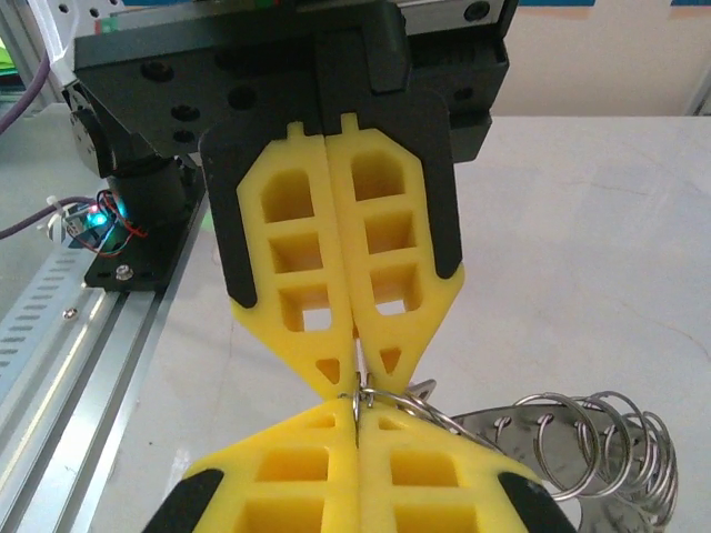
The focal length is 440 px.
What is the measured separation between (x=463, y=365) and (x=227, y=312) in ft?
0.614

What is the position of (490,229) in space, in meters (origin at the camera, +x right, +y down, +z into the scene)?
(0.136, -0.037, 0.432)

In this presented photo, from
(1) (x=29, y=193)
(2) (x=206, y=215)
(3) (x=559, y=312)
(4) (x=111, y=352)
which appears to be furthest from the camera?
(1) (x=29, y=193)

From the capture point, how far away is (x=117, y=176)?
37.1cm

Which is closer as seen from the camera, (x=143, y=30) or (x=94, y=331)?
(x=143, y=30)

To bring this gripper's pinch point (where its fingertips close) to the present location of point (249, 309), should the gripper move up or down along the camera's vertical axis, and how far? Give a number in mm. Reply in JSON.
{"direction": "up", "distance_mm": 25}

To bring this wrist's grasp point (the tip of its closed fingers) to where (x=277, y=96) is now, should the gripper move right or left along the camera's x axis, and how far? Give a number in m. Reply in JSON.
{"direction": "left", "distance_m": 0.017}

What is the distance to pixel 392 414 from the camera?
0.271ft

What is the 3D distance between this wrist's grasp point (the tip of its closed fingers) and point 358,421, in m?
0.015

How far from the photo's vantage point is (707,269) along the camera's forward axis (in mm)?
391

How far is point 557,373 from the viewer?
12.16 inches

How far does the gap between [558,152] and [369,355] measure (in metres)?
0.547

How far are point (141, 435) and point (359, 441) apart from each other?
0.830 ft

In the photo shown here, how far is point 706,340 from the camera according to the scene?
33.2cm

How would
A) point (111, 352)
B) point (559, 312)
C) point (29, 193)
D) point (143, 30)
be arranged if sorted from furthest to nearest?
point (29, 193), point (559, 312), point (111, 352), point (143, 30)

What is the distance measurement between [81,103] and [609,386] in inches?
17.31

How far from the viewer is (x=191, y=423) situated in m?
0.279

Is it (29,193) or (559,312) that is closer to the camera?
(559,312)

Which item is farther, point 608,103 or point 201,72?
point 608,103

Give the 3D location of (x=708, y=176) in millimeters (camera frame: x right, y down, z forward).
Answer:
(421, -107, 513)

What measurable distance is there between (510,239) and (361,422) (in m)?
0.377

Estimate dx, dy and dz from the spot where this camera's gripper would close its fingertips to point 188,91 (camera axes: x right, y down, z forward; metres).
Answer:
(-0.039, -0.073, 0.004)

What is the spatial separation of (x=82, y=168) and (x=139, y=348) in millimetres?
309

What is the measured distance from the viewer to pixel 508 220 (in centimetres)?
44.3

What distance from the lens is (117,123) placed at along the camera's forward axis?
12.95 inches

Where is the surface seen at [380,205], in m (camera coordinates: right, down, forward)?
(0.006, -0.013, 0.091)

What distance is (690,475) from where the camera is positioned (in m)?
0.257
